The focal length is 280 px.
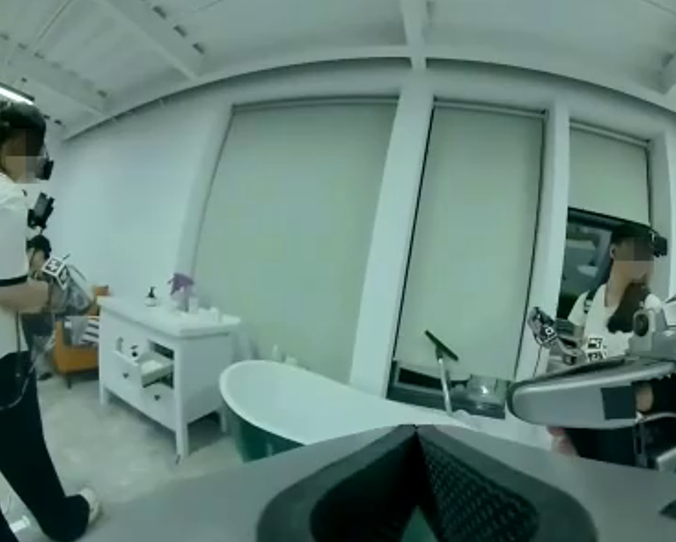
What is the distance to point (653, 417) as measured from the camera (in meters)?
0.078

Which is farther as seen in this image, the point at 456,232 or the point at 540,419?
the point at 456,232

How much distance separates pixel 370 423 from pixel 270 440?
24.77 inches

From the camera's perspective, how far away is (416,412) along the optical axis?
1.330 m

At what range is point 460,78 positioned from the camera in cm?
152.2

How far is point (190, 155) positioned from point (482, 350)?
2.759 meters

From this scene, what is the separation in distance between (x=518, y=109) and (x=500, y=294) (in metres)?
1.309

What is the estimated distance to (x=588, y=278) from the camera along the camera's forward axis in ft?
4.267

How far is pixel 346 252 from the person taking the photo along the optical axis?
1.853 metres

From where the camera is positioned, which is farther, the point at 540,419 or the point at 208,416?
the point at 208,416

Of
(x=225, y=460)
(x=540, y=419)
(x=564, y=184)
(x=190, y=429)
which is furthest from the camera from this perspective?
(x=190, y=429)

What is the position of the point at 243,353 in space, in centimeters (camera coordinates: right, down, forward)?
(-67.5, 56.4, 192.7)

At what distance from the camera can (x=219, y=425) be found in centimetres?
188.6

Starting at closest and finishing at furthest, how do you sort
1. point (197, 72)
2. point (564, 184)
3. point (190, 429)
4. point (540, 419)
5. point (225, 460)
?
point (540, 419) → point (564, 184) → point (225, 460) → point (190, 429) → point (197, 72)

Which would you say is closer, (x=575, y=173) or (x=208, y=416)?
(x=575, y=173)

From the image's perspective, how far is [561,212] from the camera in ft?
4.002

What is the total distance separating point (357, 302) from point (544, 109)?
184.4 cm

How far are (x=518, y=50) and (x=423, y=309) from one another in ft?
5.799

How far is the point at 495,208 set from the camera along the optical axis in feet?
5.067

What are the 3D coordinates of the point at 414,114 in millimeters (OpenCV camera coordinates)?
(452, -1034, 1654)

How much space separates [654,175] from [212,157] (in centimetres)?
343.3

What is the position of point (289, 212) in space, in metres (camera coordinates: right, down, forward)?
(-0.358, -0.424, 2.051)

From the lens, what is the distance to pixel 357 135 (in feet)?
6.382
